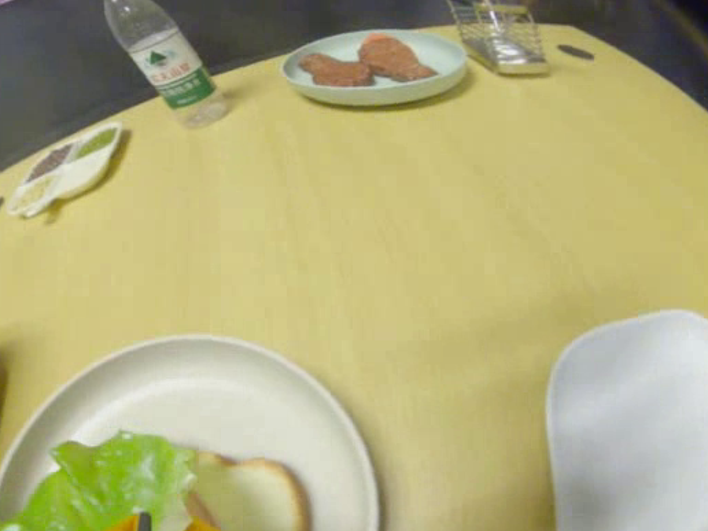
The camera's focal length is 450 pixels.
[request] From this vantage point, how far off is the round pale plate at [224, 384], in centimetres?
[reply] The round pale plate at [224, 384] sits 22.7 centimetres from the camera.
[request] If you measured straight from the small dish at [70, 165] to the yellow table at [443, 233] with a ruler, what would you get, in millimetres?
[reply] The actual distance between the small dish at [70, 165] and the yellow table at [443, 233] is close to 460 millimetres.
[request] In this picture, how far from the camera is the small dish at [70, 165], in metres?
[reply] The camera is separated from the small dish at [70, 165] by 0.482 metres.
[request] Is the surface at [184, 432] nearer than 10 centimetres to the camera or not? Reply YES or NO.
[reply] NO
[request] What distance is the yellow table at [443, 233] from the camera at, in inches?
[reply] The estimated depth of the yellow table at [443, 233] from the camera is 12.3 inches.
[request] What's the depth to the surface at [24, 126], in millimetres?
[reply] From the lens, the surface at [24, 126] is about 655 millimetres away.
